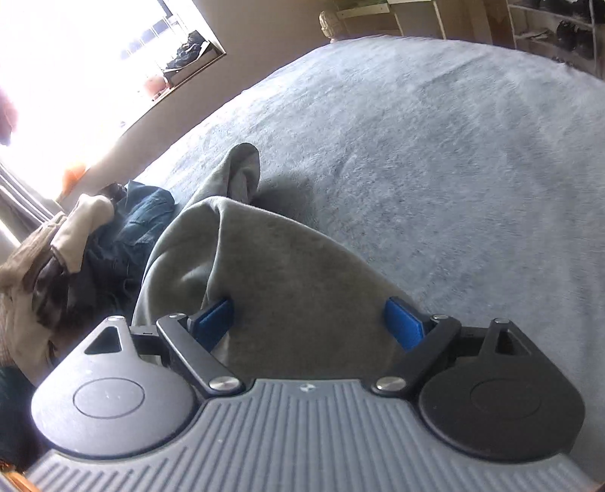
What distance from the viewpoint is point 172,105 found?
142.9 centimetres

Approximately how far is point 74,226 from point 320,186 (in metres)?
0.39

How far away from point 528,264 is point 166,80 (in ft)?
6.71

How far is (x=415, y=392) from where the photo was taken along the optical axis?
0.06 m

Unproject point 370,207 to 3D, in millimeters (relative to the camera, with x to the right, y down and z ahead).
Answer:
(65, -38, 283)

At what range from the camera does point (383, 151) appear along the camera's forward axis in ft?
1.08

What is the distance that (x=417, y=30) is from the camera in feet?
3.45

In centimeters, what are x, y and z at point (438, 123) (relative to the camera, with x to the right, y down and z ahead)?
(17.3, -15.9, 31.8)

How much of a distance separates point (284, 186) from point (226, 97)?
147.5 cm

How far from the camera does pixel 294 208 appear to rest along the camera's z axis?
1.108 feet

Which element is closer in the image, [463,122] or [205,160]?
[463,122]

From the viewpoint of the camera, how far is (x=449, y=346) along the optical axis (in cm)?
7.2

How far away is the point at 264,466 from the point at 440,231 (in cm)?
23.4

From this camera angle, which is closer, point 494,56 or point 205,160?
point 494,56

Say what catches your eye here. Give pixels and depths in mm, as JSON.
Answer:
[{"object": "bed", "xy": [454, 151], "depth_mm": 276}]

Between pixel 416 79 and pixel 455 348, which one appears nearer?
pixel 455 348

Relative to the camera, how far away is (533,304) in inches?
6.04

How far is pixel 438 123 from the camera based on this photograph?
31.8cm
